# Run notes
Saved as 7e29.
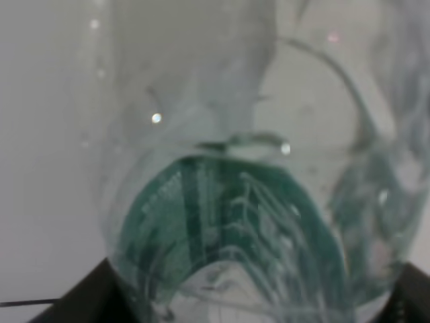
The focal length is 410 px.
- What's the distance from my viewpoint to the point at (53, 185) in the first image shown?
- 260 mm
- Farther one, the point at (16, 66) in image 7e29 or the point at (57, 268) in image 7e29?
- the point at (57, 268) in image 7e29
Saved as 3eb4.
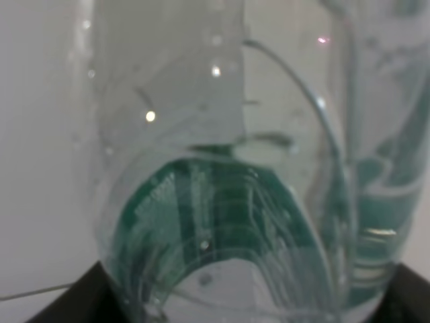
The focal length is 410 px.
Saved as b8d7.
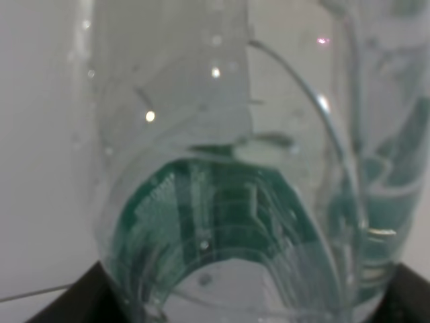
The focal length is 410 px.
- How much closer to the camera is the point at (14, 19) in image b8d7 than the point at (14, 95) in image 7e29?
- 41 mm
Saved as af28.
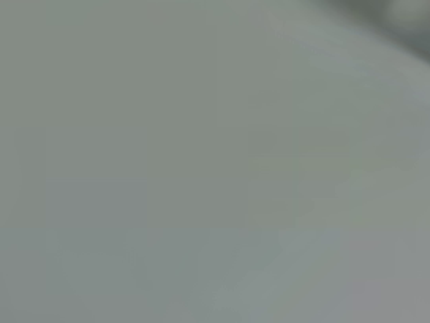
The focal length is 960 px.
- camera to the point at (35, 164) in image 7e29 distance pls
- 253 mm
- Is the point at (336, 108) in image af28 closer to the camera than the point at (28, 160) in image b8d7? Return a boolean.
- false
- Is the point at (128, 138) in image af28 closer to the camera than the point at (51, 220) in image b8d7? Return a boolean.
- false
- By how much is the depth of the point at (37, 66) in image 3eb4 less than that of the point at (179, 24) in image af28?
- 251 mm
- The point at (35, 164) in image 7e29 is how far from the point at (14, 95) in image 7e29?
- 44 mm
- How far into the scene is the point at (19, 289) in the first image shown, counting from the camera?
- 285 mm
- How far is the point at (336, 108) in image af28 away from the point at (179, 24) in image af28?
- 84 mm
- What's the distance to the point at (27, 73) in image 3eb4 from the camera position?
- 199 mm
